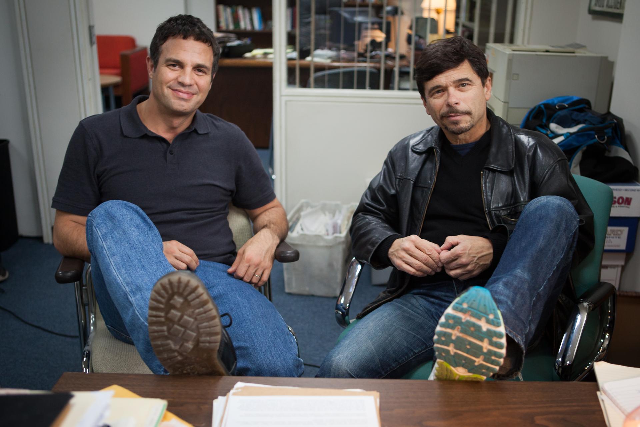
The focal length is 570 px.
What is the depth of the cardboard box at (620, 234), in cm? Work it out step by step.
Edges: (622, 217), (622, 252)
Physical size ~ 14.1 cm
Size in pixels = 252 - 217 = 35 px
Distance from the camera = focal length * physical size / size in pixels = 570 * 14.1 / 35 = 229.6 cm
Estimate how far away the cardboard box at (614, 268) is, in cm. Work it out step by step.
Edges: (623, 252), (616, 289)
Physical size ~ 15.7 cm
Size in pixels = sqrt((623 - 616)**2 + (289 - 252)**2) = 38 px
Distance from the camera = focal length * physical size / size in pixels = 570 * 15.7 / 38 = 235.5 cm
